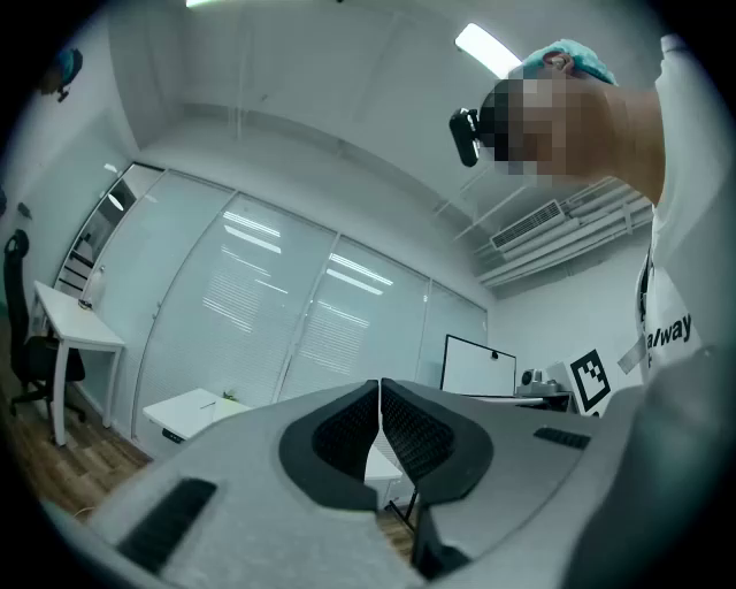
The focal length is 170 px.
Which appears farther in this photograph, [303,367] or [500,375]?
[500,375]

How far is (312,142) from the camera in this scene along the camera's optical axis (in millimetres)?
1785

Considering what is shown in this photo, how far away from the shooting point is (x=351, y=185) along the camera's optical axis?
183.7cm

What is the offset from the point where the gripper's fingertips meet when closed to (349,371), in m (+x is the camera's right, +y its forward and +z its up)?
(-0.176, 1.182, -0.552)

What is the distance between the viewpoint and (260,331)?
44.45 inches

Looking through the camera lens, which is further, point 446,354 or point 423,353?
point 423,353

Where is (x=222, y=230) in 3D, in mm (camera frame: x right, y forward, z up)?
(-1265, 1173, 545)

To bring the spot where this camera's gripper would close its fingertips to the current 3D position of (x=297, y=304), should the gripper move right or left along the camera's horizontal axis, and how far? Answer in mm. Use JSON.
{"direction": "left", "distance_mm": 579}

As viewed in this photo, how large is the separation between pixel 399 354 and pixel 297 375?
0.877m

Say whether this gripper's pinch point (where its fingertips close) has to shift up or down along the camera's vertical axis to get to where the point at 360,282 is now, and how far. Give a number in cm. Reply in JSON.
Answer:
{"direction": "up", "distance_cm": 16.0}

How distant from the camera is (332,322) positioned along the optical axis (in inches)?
53.61

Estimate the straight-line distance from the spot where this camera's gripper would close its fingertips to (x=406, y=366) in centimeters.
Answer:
155.0

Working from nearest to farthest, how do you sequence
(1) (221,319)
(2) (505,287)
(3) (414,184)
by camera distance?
1. (1) (221,319)
2. (3) (414,184)
3. (2) (505,287)

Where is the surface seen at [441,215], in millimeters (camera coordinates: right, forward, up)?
(1056, 2364, 1177)

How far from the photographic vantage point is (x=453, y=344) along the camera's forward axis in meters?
1.416

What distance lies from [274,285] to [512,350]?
2804 millimetres

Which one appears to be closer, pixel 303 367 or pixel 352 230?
pixel 303 367

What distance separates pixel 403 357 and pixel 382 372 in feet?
0.802

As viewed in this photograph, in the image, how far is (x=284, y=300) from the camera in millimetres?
1264

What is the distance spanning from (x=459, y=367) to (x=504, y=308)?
151.2 cm

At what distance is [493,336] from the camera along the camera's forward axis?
2.140m

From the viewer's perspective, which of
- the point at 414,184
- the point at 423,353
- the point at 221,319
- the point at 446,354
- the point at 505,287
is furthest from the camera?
the point at 505,287

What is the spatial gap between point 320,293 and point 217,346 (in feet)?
2.865

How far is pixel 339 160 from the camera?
6.218 ft

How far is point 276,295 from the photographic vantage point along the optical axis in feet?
4.100

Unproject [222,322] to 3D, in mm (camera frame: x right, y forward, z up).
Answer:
(-1068, 1025, -207)

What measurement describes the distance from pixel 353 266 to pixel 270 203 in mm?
1000
